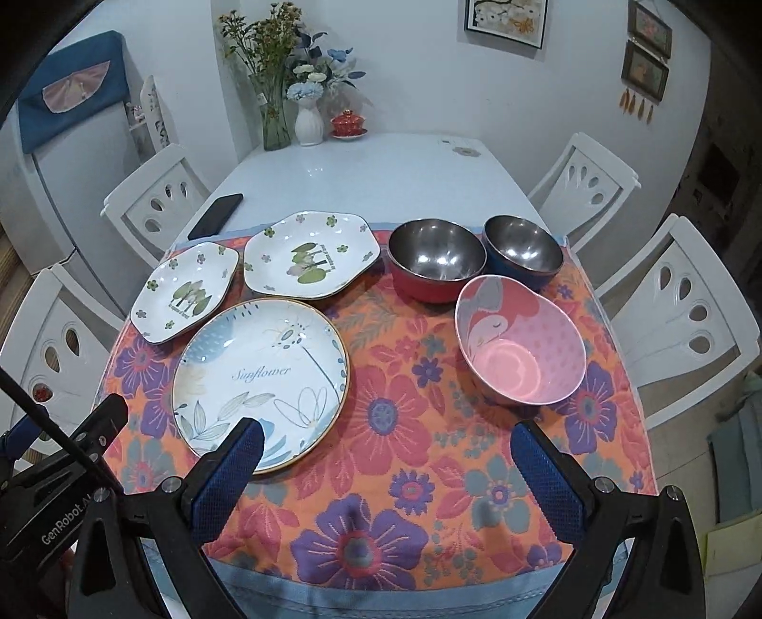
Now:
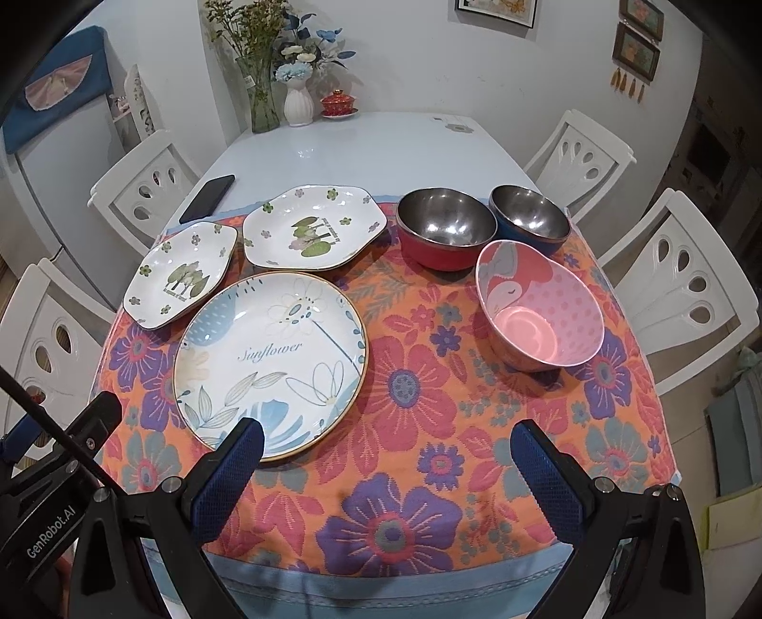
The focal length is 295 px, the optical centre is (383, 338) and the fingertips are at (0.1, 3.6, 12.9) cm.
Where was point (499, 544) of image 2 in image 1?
[463, 569]
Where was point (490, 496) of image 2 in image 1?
[457, 524]
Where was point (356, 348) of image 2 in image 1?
[339, 377]
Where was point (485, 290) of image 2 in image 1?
[466, 325]
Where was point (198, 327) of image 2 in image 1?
[198, 346]
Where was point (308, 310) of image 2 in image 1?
[299, 336]
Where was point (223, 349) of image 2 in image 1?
[219, 368]
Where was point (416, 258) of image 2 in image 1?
[405, 290]
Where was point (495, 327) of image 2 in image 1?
[469, 364]
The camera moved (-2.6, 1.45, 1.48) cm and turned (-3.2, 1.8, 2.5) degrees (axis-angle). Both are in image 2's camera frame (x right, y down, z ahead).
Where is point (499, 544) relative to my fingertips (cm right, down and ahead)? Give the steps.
Same point in image 1: (463, 569)
Lens distortion: too large to triangulate
Estimated depth ~ 19.1 cm
Right of the camera ~ 9.9 cm
Down from the camera ~ 17.6 cm
Offset = (right, down, depth) - fingertips = (9.9, 17.6, 19.1) - (0.1, 3.6, 12.9) = (9.8, 14.0, 6.2) cm
Between the fingers? no
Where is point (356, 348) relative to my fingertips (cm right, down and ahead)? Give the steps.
Same point in image 1: (339, 377)
Lens distortion: small
With the camera's turn undone = (339, 377) rotated by (3.2, -1.8, -2.5) degrees = (331, 363)
Disparity in x = 331 - 356 = -25 px
Pixels from centre = 331 - 383 = -52 px
Depth = (focal length * move right - pixels from centre * move ahead) / disparity = (295 * (-2.6) - (-52) * 1.48) / (-25) = (-767 - (-76.96)) / (-25) = -690.04 / (-25) = 27.6 cm
Right of the camera = (x - centre x) * depth / focal length = (356 - 383) * 27.6 / 295 = -2.5 cm
Down from the camera = (y - centre y) * depth / focal length = (348 - 338) * 27.6 / 295 = 0.9 cm
Offset = (right, down, depth) - fingertips = (-2.5, 0.9, 27.6) - (0.1, 3.6, 12.9) = (-2.6, -2.7, 14.7) cm
Between the fingers? no
